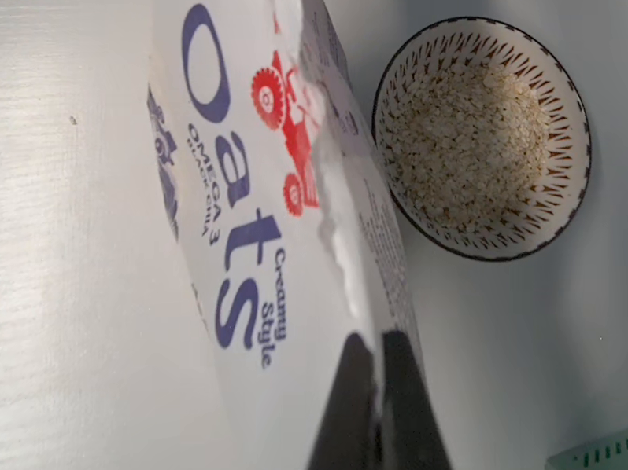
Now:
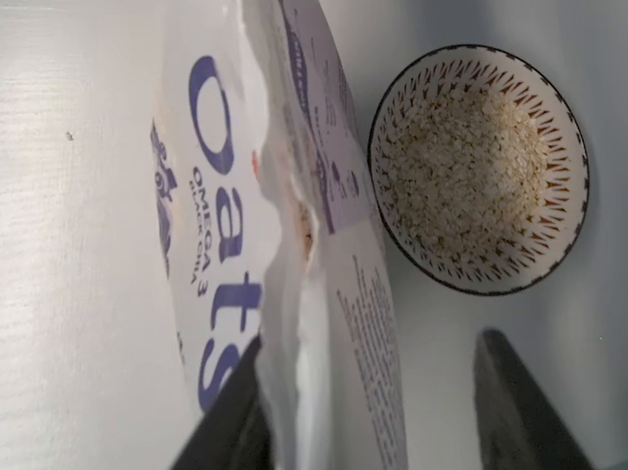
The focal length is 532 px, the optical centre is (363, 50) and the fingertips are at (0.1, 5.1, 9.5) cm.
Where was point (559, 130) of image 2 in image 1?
[560, 100]
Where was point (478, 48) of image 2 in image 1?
[477, 20]
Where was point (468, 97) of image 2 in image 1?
[469, 71]
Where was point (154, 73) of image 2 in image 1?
[146, 38]
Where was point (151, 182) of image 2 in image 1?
[152, 150]
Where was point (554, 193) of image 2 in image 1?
[556, 162]
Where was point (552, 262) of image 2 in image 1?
[556, 228]
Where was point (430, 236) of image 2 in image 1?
[436, 207]
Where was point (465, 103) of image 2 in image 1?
[466, 76]
